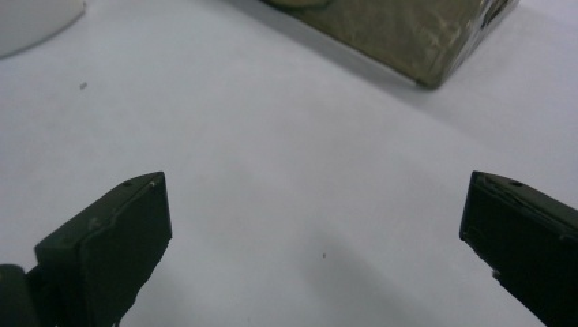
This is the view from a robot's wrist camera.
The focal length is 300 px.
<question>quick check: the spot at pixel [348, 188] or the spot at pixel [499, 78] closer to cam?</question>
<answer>the spot at pixel [348, 188]</answer>
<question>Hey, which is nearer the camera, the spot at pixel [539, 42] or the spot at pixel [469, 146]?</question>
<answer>the spot at pixel [469, 146]</answer>
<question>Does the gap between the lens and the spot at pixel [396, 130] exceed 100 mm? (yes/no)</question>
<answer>yes</answer>
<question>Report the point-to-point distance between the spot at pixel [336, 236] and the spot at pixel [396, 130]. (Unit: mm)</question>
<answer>81 mm</answer>
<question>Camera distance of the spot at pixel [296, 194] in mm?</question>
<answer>169 mm</answer>
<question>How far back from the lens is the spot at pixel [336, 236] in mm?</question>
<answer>155 mm</answer>
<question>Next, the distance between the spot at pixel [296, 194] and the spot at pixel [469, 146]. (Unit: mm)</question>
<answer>111 mm</answer>
